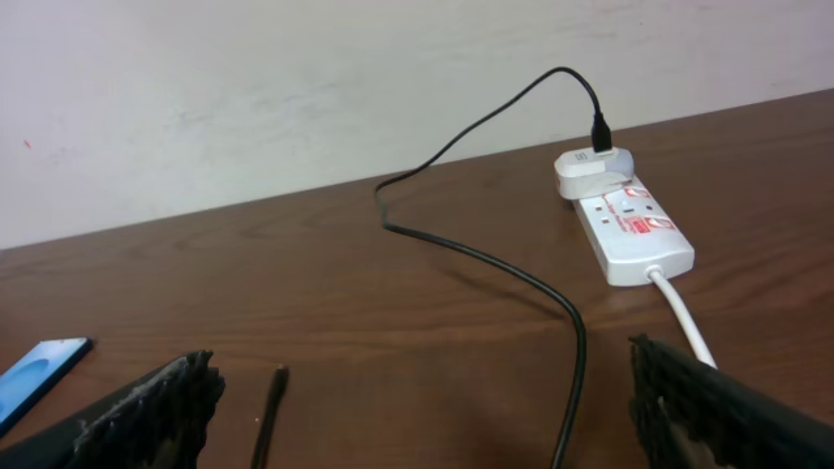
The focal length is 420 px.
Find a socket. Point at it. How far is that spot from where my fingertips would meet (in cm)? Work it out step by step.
Where the fingertips would meet: pixel (411, 387), depth ≈ 9.5 cm
Socket: pixel (635, 236), depth ≈ 33.7 cm
Forward = object depth − fingertip depth = 33.7 − 9.5 = 24.2 cm
Right of the fingertips ≈ 17.9 cm
Down from the fingertips ≈ -3.2 cm
Straight-line distance = √(forward² + right² + down²) = √(24.2² + 17.9² + (-3.2)²) = 30.3 cm
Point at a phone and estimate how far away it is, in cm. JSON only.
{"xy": [33, 375], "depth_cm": 40.7}
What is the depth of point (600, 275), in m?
0.344
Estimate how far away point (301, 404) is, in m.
0.310
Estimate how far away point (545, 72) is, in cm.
54.7
